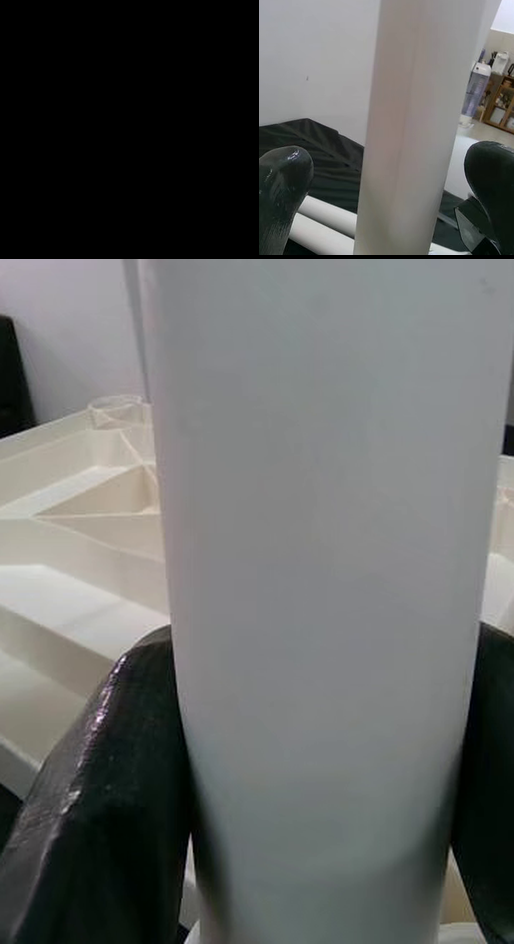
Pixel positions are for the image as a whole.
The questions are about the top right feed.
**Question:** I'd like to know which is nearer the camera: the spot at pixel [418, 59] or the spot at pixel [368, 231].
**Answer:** Measured from the camera, the closer of the spot at pixel [418, 59] and the spot at pixel [368, 231] is the spot at pixel [418, 59].

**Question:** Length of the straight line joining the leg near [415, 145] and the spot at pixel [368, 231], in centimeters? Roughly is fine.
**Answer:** The leg near [415, 145] and the spot at pixel [368, 231] are 4 centimeters apart.

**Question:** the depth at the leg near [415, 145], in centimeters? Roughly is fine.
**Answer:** The leg near [415, 145] appears at a camera distance of 9 centimeters.

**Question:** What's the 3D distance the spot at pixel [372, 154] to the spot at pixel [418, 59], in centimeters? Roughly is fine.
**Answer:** A straight line from the spot at pixel [372, 154] to the spot at pixel [418, 59] would be 3 centimeters long.

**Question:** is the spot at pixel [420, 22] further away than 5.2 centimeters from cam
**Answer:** Yes

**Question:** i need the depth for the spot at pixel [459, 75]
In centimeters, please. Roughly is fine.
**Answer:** The z-distance from the camera to the spot at pixel [459, 75] is 8 centimeters.

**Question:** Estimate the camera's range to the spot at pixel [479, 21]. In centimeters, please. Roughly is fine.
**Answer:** The range from the camera to the spot at pixel [479, 21] is 8 centimeters.

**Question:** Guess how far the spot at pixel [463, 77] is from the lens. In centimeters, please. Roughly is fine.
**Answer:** Relative to the camera, the spot at pixel [463, 77] sits at a depth of 9 centimeters.

